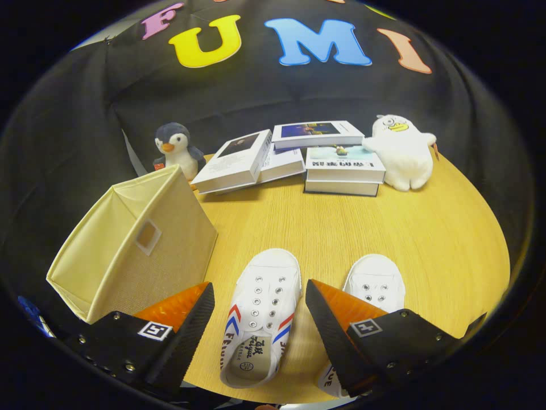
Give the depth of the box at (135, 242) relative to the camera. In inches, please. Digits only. 5.8
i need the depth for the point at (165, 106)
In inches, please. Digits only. 25.8
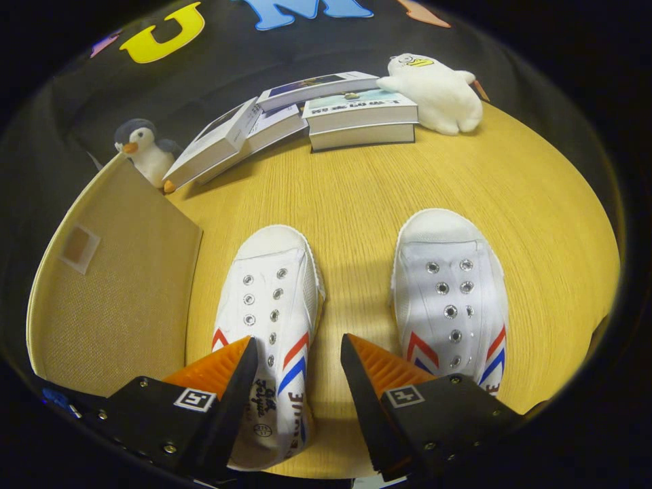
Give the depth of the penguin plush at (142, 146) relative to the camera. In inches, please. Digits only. 12.1
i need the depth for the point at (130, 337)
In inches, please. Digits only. 4.8
